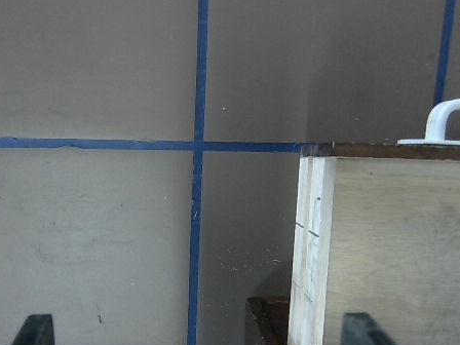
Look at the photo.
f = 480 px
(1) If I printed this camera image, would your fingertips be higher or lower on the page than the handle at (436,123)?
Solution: lower
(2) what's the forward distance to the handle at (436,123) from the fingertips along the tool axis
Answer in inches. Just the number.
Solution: 11.3
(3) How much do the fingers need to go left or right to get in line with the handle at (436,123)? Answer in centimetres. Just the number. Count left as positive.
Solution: -22.4
